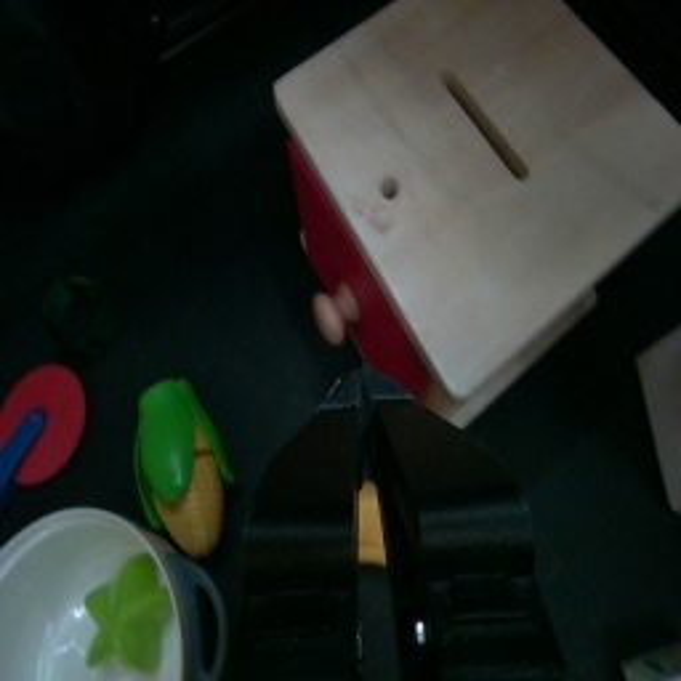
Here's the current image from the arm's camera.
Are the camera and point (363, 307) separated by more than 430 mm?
No.
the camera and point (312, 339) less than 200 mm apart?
No.
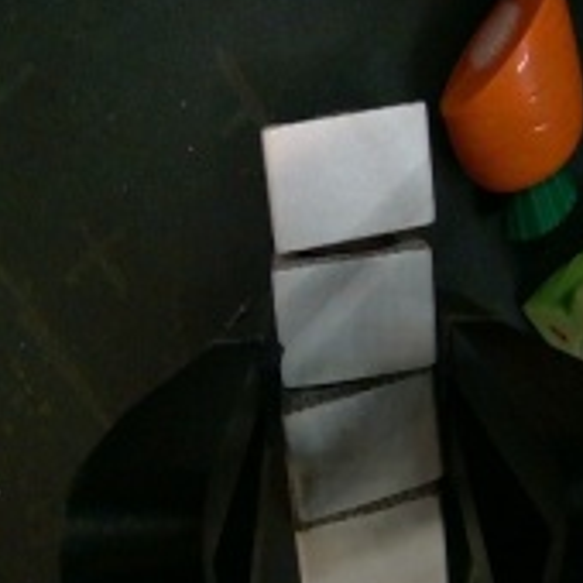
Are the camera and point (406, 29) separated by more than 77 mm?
Yes.
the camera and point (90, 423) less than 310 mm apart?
Yes.
